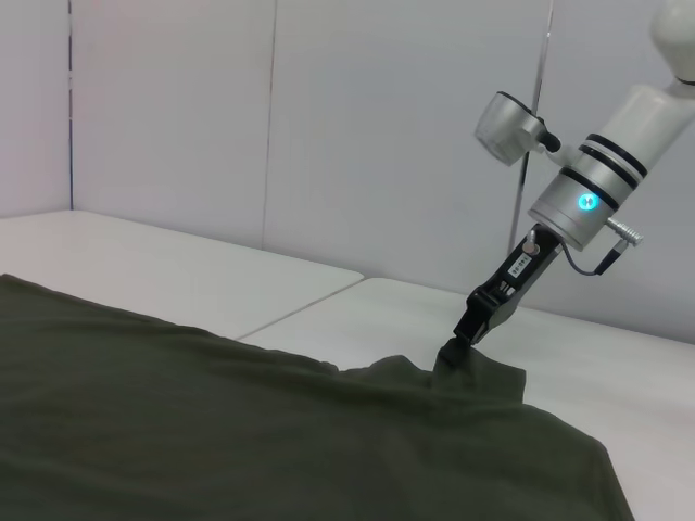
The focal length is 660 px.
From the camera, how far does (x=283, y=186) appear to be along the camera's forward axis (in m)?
0.958

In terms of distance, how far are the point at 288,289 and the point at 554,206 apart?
0.379 metres

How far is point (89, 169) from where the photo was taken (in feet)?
3.596

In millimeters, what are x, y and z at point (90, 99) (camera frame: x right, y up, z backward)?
(-397, 265, -1065)

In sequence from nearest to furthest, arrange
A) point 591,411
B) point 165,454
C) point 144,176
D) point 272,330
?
point 165,454
point 591,411
point 272,330
point 144,176

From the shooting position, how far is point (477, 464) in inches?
17.83

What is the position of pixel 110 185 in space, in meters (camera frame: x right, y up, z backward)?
(-0.375, 0.130, -1.086)

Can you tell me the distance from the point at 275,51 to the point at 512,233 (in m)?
0.409

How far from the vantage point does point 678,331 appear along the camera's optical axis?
78.1cm

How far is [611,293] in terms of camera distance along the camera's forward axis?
2.633ft

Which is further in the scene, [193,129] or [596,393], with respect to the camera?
[193,129]

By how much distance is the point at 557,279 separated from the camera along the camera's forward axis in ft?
2.707

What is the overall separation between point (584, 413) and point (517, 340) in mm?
165

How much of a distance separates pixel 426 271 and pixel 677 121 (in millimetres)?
423

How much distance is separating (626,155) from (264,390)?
1.114 ft

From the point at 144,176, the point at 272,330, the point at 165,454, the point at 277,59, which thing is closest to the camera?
the point at 165,454

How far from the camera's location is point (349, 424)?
491 mm

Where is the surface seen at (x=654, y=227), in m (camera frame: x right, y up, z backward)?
(0.362, 0.043, -0.769)

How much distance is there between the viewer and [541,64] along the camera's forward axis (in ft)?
2.560

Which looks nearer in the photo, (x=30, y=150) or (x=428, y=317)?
(x=428, y=317)

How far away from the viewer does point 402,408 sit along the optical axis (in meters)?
0.514

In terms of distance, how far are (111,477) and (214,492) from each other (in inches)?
2.51

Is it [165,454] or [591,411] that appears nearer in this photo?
[165,454]
